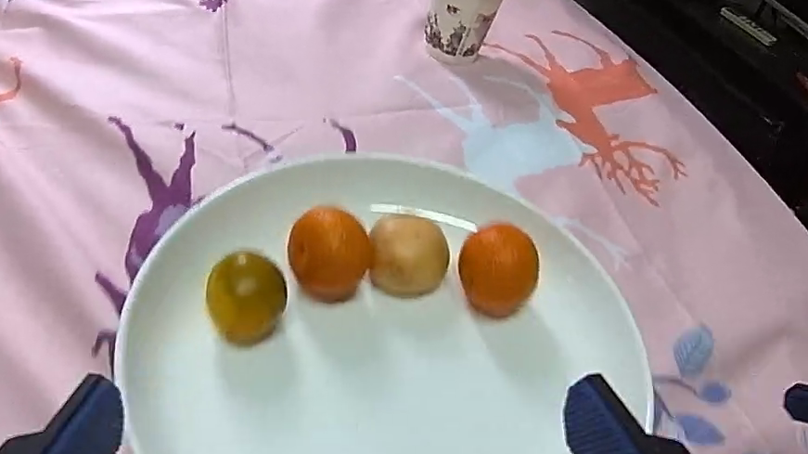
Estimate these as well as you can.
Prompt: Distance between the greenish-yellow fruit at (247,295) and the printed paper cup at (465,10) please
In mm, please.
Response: 328 mm

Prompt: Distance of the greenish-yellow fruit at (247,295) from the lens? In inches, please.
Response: 10.1 in

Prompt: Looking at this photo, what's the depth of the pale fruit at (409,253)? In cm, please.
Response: 28.9 cm

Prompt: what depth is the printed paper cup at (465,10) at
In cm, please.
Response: 45.6 cm

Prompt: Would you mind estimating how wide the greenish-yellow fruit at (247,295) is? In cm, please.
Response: 3.7 cm

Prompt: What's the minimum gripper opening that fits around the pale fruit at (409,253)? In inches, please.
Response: 1.6 in

